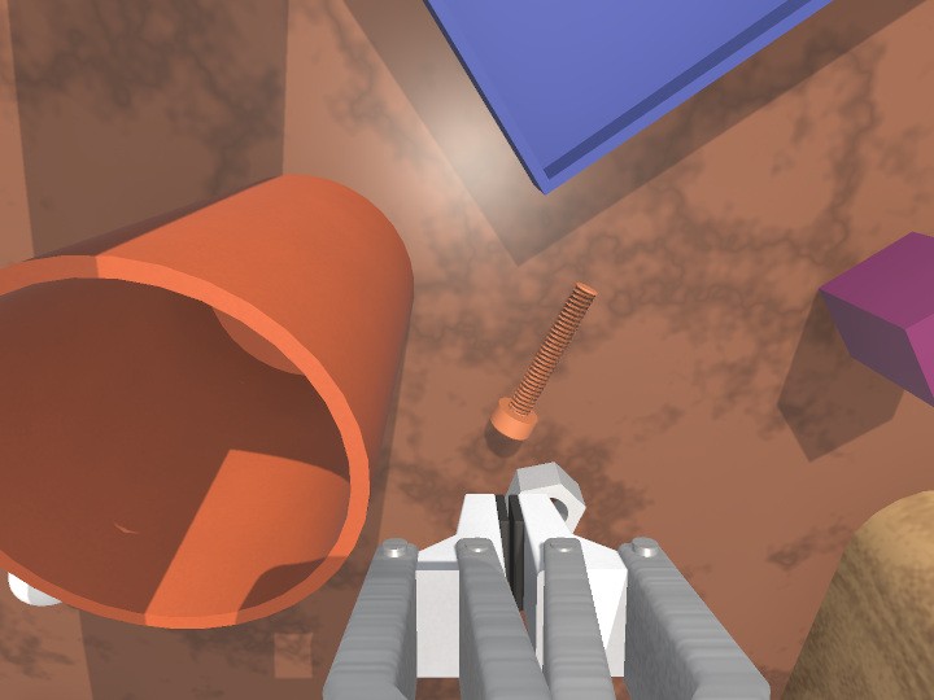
- lateral correction for the block @ <890, 313>: 11.1 centimeters right
- the block @ <890, 313> up/down from approach axis (gripper frame): 5.3 centimeters up
- the mug @ <195, 407> vs the nut @ <551, 485> nearest fingers: The nut
